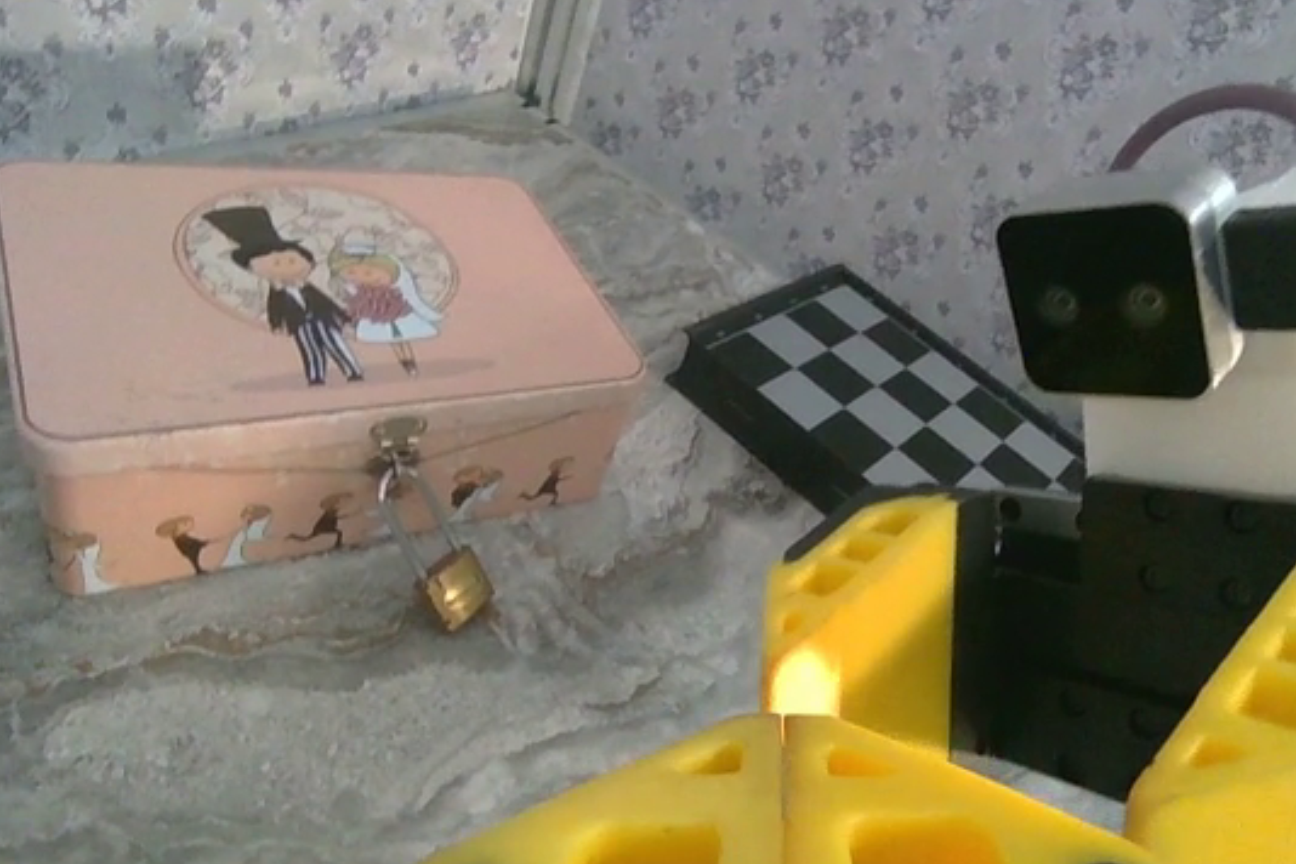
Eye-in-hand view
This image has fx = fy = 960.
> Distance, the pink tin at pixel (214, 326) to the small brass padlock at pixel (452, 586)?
~5.5 inches
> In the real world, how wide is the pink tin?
~9.4 inches
